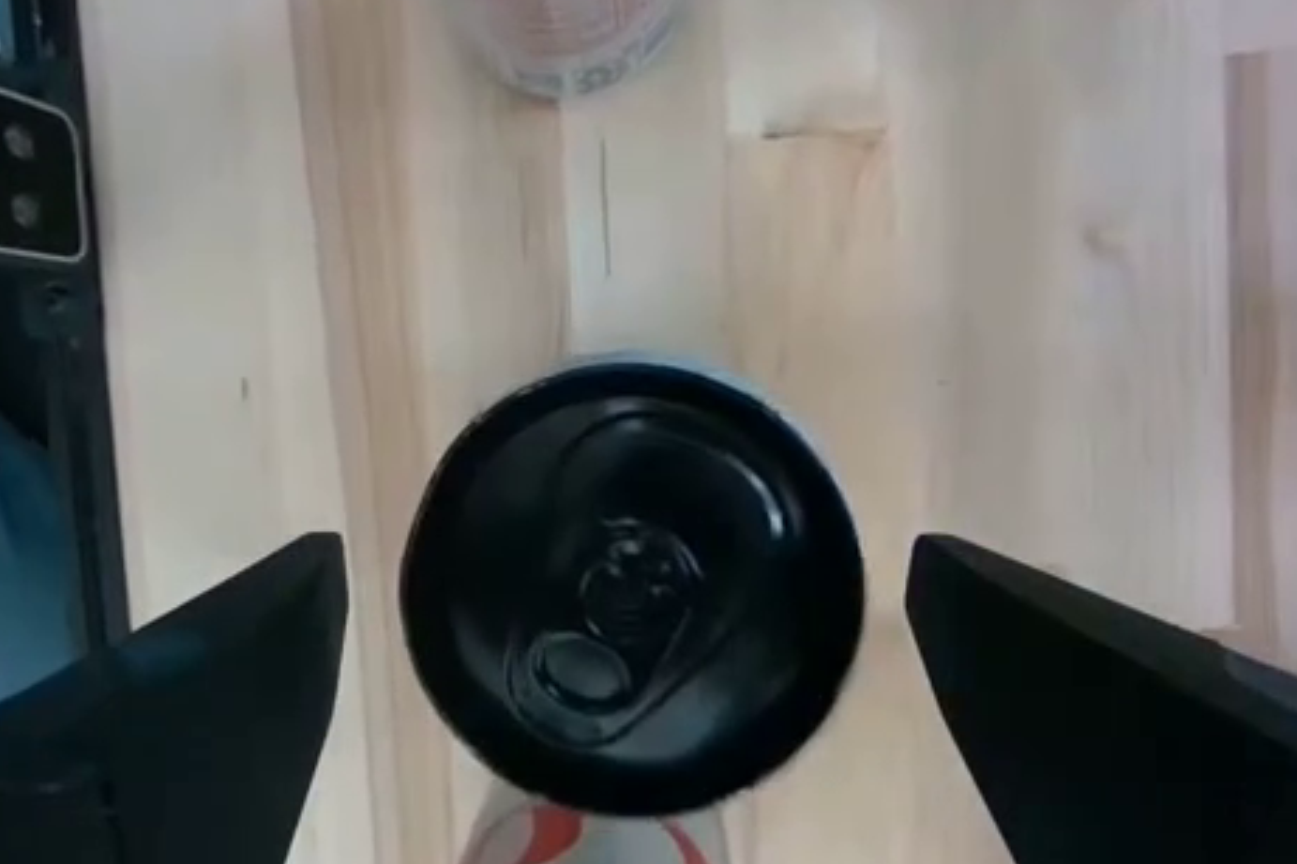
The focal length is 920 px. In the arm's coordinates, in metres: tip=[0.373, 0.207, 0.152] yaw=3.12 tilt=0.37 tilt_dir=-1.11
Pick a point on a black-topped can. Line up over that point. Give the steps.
Black-topped can: at (634, 578)
Where the gripper would land: (654, 579)
Offset right in the image: about -0.002 m
Offset up in the image: about 0.000 m
Image right, in the arm's axes = (cos(yaw), sin(yaw)) = (cos(3.12), sin(3.12)) = (-1.000, 0.022)
Image up, in the arm's axes = (-sin(yaw), cos(yaw)) = (-0.022, -1.000)
Move = offset right * image right + offset up * image up = -0.002 * (-1.000, 0.022) + 0.000 * (-0.022, -1.000) = (0.002, 0.000) m
Target = tip + move = (0.373, 0.207) + (0.002, 0.000) = (0.375, 0.207) m
Distance to move = sqrt(0.002^2 + 0.000^2) = 0.002 m
Lined up to begin with (within 0.02 m)? 0.002 < 0.02, so yes
